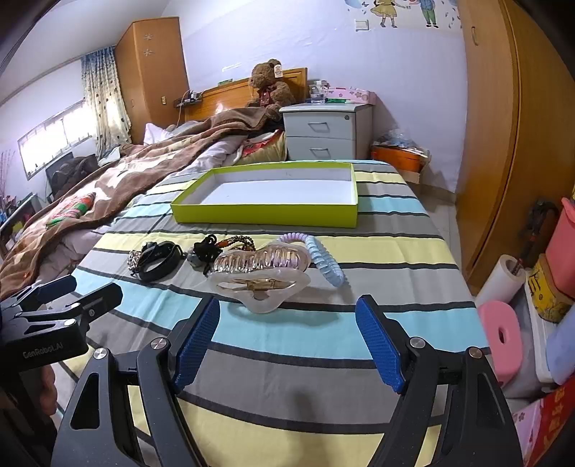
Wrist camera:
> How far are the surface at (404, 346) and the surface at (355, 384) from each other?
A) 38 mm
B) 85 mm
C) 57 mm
B)
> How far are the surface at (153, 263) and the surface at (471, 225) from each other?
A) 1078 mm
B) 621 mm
A)
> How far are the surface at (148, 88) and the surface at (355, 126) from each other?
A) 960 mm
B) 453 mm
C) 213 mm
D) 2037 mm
D)
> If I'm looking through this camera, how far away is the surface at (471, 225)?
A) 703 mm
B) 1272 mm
A)
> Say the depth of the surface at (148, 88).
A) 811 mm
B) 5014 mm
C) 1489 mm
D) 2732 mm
C)
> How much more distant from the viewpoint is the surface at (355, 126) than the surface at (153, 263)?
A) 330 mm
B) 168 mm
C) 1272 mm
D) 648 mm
D)
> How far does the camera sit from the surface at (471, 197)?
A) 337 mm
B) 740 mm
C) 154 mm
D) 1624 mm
B)
